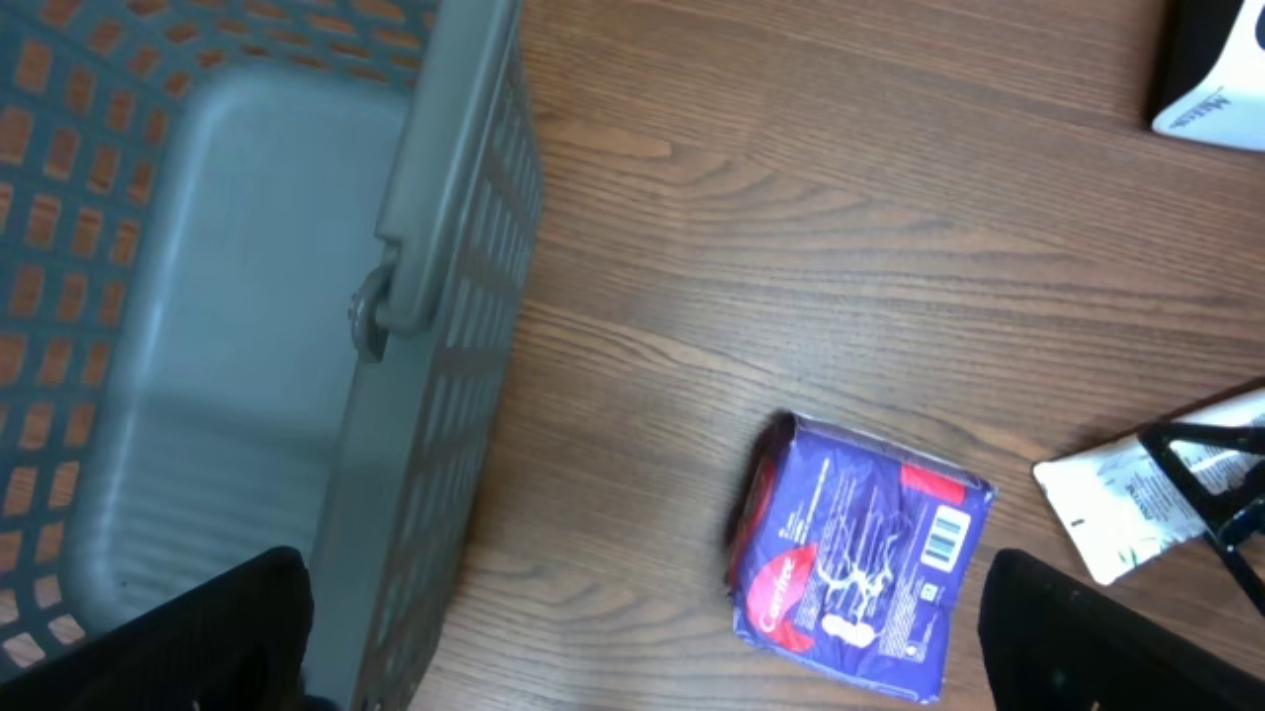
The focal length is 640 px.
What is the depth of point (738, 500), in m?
0.407
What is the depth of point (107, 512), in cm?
40.9
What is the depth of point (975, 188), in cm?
40.9
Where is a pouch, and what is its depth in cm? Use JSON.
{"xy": [1117, 504], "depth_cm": 38.9}
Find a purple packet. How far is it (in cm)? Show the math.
Position in the image: (860, 557)
Edge pixels: (815, 668), (883, 441)
Size in the image = √((883 − 815)² + (668 − 441)²) = 237 px
Actual size ≈ 13.0 cm
Depth = focal length × actual size / size in the image = 640 × 13.0 / 237 = 35.1 cm
